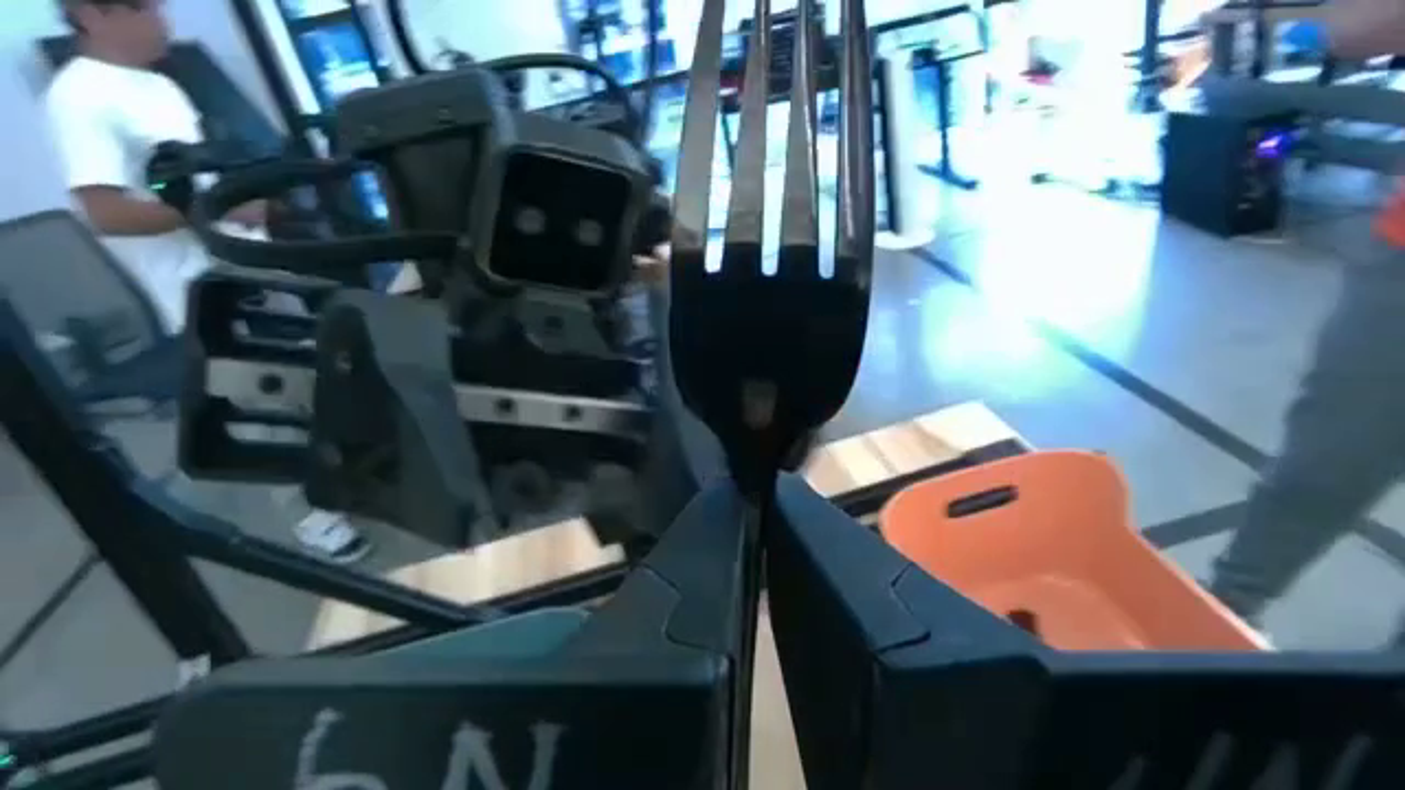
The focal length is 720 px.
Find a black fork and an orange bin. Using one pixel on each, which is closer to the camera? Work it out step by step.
Black fork: at (769, 328), depth ~ 9.4 cm
Orange bin: at (1017, 527), depth ~ 56.9 cm
Comparison: 9.4 < 56.9
Closer: black fork
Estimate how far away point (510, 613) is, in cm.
68.1
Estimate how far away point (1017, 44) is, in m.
4.205
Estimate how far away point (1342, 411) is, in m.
1.923
